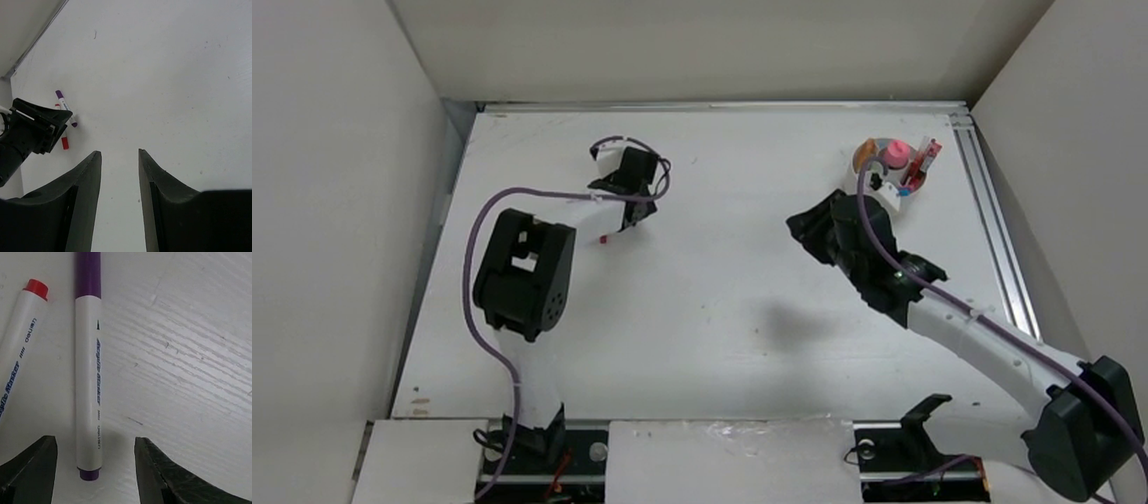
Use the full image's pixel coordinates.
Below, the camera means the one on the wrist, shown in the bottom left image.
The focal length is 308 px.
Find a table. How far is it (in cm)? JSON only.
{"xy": [230, 335], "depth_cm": 16.5}
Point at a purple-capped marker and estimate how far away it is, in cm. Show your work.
Position in the image: (88, 366)
Opposite edges: (75, 355), (100, 355)
Size in pixels = 100 - 75 = 25 px
True size ~ 1.3 cm
Depth = focal length * true size / size in pixels = 308 * 1.3 / 25 = 16.0 cm
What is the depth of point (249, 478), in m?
0.176
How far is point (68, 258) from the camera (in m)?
0.152
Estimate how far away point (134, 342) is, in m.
0.160
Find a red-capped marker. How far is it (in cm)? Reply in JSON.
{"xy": [5, 393], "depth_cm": 15.2}
